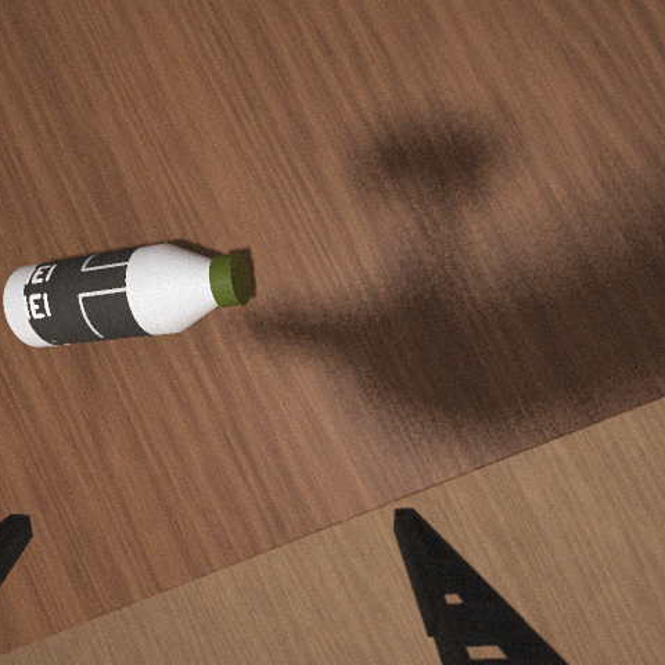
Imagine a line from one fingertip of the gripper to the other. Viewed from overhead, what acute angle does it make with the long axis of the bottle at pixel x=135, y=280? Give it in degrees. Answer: 6
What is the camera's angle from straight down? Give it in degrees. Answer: 13
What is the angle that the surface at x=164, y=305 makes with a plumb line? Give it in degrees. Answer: 54
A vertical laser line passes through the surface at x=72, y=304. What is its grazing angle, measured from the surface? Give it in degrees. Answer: 82
